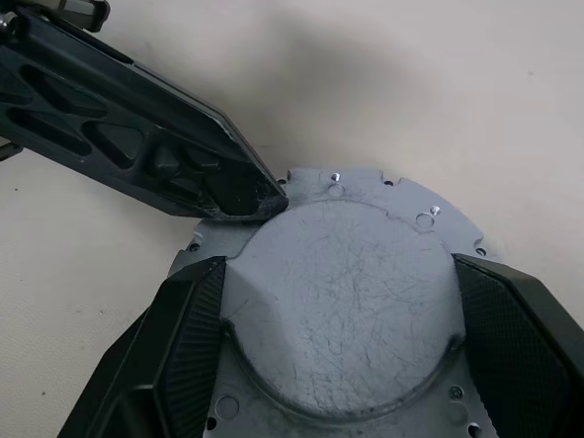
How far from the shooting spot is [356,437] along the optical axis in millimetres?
78

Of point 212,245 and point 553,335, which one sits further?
point 212,245

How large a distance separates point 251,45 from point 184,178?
115 millimetres

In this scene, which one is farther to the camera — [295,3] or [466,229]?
[295,3]

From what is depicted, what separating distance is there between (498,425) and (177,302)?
65 mm

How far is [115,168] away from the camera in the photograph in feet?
0.294

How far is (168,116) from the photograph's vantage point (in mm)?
84

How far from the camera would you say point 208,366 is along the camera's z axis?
0.080 metres

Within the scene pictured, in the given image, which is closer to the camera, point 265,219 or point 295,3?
point 265,219

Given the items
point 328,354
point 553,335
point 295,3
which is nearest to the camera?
point 553,335

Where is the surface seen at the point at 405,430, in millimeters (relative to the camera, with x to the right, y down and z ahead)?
(23, 44, 79)

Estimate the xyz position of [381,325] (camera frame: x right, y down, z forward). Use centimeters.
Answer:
(2.0, 2.4, 8.8)

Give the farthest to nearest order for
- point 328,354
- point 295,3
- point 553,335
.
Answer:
point 295,3 > point 328,354 > point 553,335

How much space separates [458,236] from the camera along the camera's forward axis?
0.104 metres

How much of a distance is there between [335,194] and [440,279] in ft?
0.119

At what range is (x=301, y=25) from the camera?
0.628ft

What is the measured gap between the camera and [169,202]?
0.099 m

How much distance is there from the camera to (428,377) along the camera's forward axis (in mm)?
82

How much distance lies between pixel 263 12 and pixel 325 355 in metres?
0.176

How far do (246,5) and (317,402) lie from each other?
0.192 metres

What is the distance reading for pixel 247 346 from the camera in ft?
0.284

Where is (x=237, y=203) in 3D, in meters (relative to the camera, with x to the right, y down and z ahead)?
(-0.014, -0.004, 0.103)
